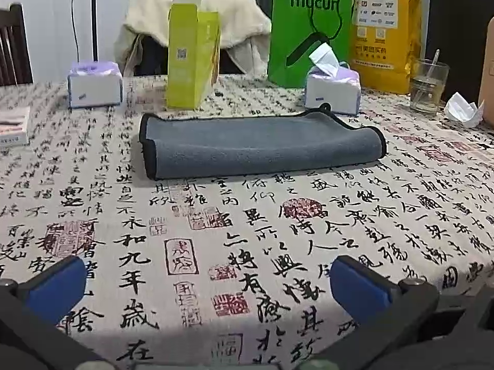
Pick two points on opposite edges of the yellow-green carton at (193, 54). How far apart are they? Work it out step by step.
Physical size ≈ 17.9 cm
Endpoints: (191, 108), (195, 4)
Size in the image = √((195 - 191)² + (108 - 4)²) = 104 px
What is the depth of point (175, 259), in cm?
28.6
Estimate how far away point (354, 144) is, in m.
0.444
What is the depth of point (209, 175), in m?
0.415
